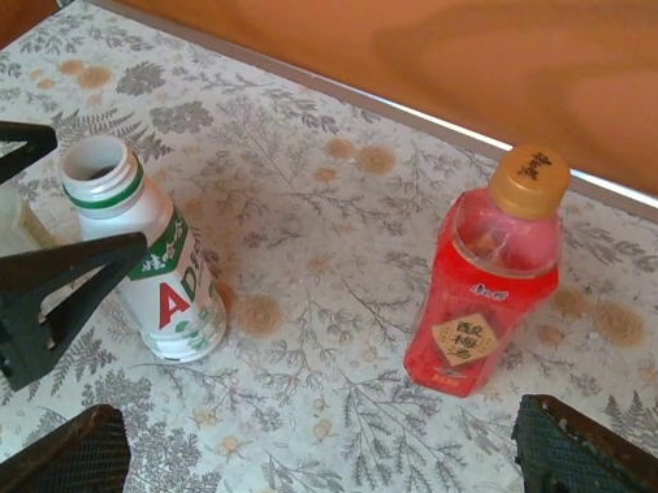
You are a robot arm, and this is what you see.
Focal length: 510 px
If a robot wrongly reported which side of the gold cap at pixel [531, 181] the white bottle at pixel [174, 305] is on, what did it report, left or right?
right
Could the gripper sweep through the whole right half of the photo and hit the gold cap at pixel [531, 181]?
yes
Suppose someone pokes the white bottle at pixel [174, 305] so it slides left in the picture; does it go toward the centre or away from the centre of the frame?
away from the centre
